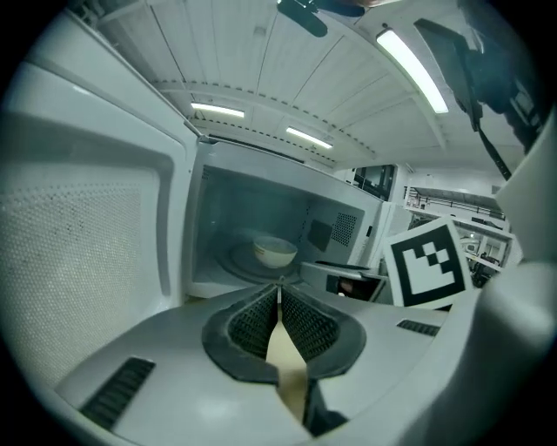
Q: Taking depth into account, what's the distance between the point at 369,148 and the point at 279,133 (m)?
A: 2.57
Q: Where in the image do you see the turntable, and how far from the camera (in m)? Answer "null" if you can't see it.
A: 234,260, 0.28 m
